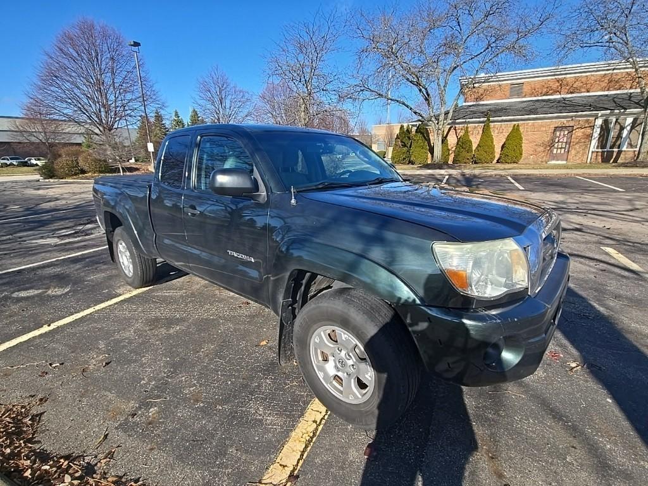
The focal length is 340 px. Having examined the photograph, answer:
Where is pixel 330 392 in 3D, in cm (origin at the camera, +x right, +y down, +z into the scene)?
(4, 96, 218)

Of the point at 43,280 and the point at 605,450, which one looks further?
the point at 43,280

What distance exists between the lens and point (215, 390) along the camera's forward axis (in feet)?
8.06

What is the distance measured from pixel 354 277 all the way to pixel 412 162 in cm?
2927

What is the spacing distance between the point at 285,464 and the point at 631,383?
2.45 metres

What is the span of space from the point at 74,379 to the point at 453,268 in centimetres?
288

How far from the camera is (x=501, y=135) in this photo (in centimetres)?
2547

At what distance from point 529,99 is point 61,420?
35.6m

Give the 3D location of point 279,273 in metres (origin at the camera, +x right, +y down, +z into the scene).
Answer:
(-0.31, 0.21, 2.34)

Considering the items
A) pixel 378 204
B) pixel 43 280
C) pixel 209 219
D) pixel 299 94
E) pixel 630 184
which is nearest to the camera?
pixel 378 204

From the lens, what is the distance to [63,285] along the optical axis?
4500mm

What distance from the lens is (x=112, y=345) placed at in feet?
10.1

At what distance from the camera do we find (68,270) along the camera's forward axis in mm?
5094

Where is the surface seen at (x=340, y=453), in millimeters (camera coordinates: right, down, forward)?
(95, 1197, 1922)

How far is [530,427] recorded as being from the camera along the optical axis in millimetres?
2062

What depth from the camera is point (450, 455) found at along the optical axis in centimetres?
188

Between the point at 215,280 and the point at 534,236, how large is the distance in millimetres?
2489

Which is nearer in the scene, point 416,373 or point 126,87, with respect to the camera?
point 416,373

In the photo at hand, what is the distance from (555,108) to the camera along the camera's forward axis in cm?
2516

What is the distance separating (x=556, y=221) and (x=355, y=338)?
185 cm

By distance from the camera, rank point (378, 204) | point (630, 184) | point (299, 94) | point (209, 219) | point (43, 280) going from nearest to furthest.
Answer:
point (378, 204) < point (209, 219) < point (43, 280) < point (630, 184) < point (299, 94)

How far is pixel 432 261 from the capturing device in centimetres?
170

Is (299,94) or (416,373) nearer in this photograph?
(416,373)
